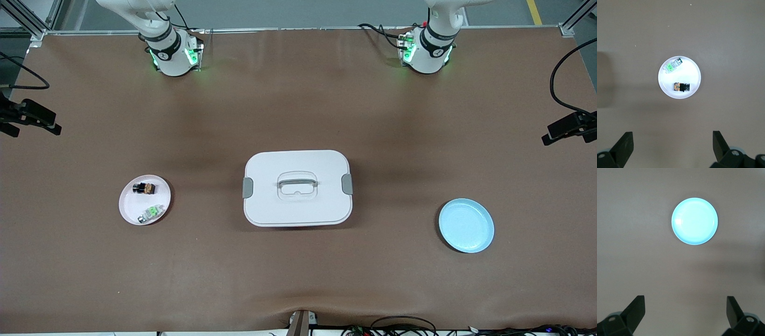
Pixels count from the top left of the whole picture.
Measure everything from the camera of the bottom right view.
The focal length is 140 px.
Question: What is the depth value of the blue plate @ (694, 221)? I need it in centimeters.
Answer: 56.7 centimeters

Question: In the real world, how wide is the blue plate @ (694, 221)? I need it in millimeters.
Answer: 188 millimeters

